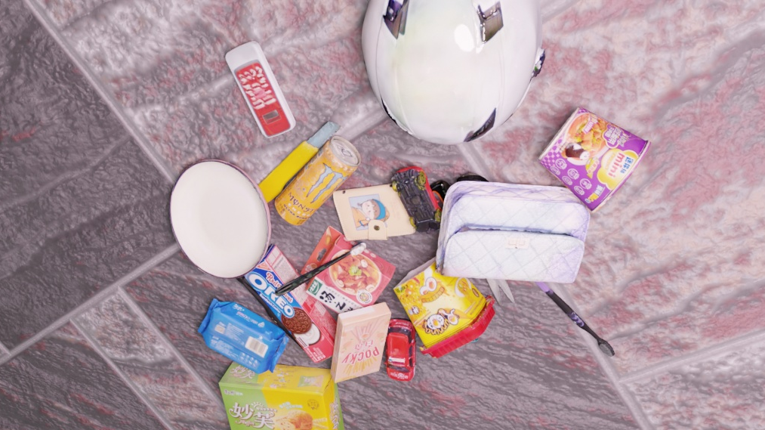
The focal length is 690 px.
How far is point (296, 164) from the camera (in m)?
1.04
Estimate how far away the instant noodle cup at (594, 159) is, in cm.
87.3
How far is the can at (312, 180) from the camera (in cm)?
103.0
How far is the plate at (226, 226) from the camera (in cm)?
110.5
